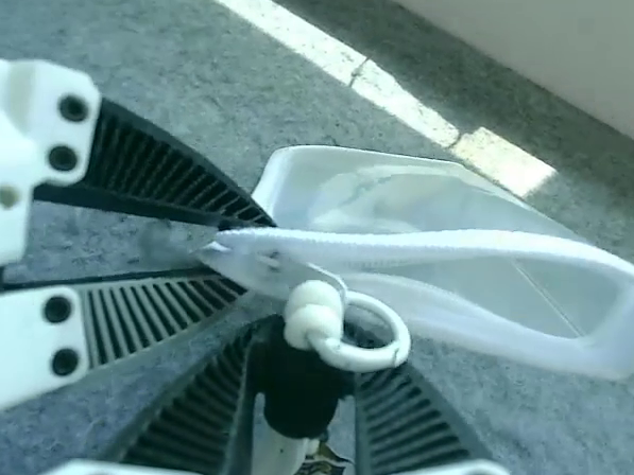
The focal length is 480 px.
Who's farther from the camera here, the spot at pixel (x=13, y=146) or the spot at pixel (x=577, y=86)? The spot at pixel (x=577, y=86)
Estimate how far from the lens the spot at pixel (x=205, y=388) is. 95 mm
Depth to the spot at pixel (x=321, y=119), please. 345 mm
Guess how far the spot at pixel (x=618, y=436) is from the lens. 261 mm
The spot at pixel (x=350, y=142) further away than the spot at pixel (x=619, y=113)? No
